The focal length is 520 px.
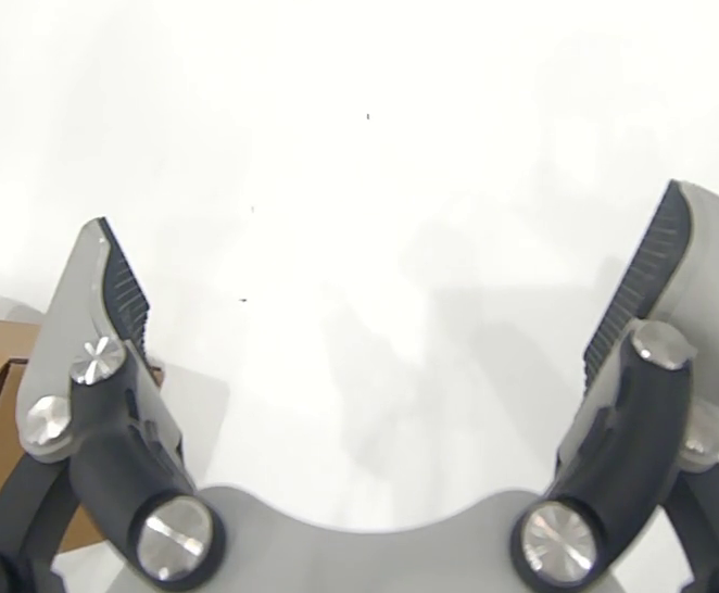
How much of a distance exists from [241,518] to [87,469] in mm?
23

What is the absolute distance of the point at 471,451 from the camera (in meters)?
0.21

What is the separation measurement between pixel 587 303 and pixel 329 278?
11.0 centimetres

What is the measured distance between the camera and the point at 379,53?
0.26m

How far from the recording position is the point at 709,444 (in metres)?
0.08

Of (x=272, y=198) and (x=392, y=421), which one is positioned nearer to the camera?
(x=392, y=421)

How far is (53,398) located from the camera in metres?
0.08

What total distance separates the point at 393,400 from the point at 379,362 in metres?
0.02

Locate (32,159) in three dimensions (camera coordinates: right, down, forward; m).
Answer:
(-0.226, -0.093, 0.348)

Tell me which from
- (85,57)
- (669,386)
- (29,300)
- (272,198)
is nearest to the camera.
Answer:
(669,386)

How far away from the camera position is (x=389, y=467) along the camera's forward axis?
22.3 cm

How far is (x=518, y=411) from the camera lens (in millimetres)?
209

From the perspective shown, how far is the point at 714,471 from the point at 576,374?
12.0cm

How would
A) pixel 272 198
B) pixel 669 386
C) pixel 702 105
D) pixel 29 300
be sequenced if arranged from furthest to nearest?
pixel 29 300 → pixel 272 198 → pixel 702 105 → pixel 669 386

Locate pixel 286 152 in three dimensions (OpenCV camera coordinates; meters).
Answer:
(-0.035, -0.075, 0.270)

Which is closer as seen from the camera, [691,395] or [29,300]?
[691,395]

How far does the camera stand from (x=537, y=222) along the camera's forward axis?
21.7 centimetres

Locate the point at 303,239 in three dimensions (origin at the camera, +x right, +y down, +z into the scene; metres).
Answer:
(-0.024, -0.027, 0.257)

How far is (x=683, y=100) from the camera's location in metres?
0.20

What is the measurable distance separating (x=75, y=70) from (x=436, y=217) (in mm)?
299

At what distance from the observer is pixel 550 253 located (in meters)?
0.21

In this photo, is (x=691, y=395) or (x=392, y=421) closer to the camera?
(x=691, y=395)

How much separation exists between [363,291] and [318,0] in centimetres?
17.8
